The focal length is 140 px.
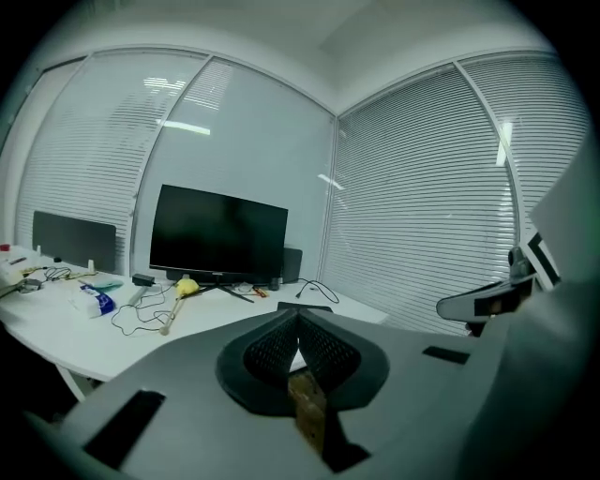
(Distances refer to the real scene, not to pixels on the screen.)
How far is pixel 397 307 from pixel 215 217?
39.25 inches

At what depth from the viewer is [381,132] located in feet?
2.550

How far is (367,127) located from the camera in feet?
2.844

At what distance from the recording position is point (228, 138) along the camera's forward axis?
692 mm

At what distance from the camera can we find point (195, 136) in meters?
0.589

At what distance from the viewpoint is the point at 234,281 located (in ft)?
2.292

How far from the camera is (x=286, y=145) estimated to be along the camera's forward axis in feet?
2.971

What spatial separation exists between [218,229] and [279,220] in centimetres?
28.9

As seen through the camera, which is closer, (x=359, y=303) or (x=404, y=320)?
(x=404, y=320)

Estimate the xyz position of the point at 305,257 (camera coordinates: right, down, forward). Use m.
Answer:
(0.050, 0.126, 1.056)

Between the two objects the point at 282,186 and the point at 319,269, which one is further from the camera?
the point at 319,269

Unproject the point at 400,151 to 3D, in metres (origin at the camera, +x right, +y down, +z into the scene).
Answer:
(0.627, -0.550, 0.671)

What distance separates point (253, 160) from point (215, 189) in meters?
0.300

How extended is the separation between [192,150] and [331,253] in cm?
115.3

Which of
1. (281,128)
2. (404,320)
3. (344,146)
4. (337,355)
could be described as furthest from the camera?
(344,146)

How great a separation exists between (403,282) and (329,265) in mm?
561

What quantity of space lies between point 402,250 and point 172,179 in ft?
4.182

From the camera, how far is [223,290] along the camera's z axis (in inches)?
23.96

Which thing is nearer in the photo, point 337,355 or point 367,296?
point 337,355

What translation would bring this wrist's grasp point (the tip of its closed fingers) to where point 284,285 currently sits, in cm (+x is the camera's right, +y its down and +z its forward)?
(-9.9, 23.9, 78.5)

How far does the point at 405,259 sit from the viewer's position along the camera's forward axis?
63.3 centimetres

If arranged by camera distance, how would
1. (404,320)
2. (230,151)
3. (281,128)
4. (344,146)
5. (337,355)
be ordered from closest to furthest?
1. (337,355)
2. (404,320)
3. (230,151)
4. (281,128)
5. (344,146)

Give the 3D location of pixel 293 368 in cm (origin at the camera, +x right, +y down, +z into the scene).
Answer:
(-1.2, 31.9, 28.0)

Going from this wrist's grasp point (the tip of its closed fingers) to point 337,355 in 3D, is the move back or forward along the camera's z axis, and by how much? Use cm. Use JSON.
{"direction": "back", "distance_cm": 4.7}

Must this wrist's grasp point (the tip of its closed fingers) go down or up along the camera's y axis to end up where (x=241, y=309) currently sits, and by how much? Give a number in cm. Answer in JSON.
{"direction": "down", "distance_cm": 21.6}

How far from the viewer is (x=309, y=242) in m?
1.069

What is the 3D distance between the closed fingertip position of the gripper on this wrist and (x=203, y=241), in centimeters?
58.2
